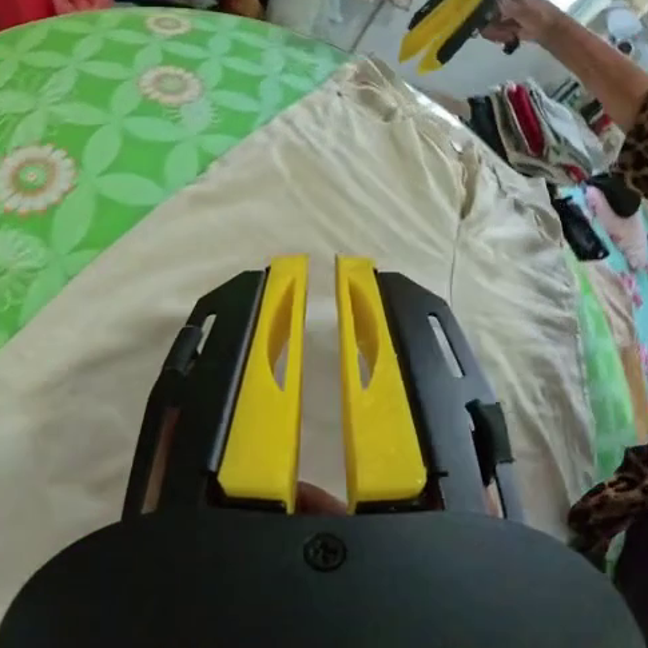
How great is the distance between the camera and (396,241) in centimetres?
41.5

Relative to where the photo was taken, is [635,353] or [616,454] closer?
[616,454]

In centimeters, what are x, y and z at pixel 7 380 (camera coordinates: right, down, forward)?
(-23.8, 5.2, 22.4)

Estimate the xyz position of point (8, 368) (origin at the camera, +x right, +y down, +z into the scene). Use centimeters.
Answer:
(-24.0, 4.3, 22.7)

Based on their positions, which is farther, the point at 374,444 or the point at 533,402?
the point at 533,402

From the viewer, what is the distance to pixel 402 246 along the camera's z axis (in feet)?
1.368

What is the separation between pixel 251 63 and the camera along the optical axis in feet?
1.480

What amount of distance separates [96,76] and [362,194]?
36.1 cm

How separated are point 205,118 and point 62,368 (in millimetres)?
316

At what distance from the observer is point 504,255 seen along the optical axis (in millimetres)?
504

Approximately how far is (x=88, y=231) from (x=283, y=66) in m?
0.395

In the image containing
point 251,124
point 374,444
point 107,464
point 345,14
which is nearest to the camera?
point 374,444

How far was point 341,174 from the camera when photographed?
16.51 inches

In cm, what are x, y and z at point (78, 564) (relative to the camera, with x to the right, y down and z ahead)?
(-3.8, 4.0, 4.6)

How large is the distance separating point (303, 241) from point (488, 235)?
0.291 meters

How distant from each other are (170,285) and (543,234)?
0.588 meters

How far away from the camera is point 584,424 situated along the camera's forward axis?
0.471m

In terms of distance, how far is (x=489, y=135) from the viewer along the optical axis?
122.4 cm

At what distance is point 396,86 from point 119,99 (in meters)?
0.411

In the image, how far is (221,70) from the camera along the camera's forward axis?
42.0 centimetres

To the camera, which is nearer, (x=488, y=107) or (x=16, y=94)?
(x=16, y=94)

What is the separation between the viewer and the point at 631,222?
5.451 ft

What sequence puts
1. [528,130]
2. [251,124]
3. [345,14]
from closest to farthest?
[251,124]
[528,130]
[345,14]
